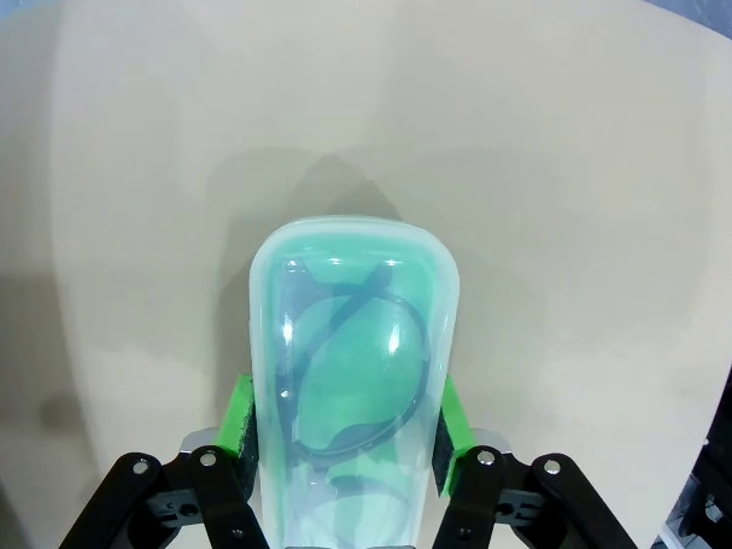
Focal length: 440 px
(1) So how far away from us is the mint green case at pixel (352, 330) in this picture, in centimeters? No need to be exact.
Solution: The mint green case at pixel (352, 330) sits about 12 centimeters away.
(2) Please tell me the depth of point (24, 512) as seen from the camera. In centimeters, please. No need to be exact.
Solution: That's 18 centimeters.
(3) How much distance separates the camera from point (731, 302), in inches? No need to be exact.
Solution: I'd estimate 7 inches.
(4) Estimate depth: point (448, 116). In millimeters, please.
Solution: 137 millimeters or so.
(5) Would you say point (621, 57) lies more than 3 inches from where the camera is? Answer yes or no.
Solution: yes
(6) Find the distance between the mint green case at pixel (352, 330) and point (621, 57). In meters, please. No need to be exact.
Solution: Somewhere around 0.14 meters.
